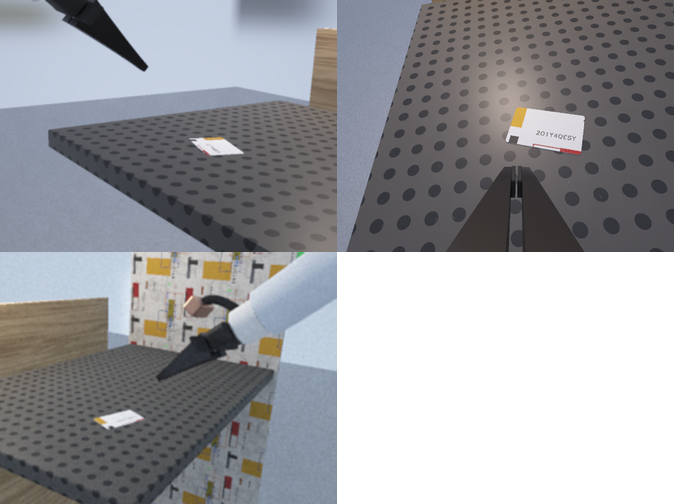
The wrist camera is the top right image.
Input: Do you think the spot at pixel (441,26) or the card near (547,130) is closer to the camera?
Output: Between the spot at pixel (441,26) and the card near (547,130), the one closer to the camera is the card near (547,130).
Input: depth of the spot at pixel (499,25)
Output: Relative to the camera, the spot at pixel (499,25) sits at a depth of 0.414 m.
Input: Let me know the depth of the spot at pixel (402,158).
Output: Seen from the camera, the spot at pixel (402,158) lies at a depth of 0.273 m.
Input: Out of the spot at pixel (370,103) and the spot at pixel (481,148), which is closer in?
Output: Comparing the spot at pixel (370,103) and the spot at pixel (481,148), the smaller distance from the camera belongs to the spot at pixel (481,148).
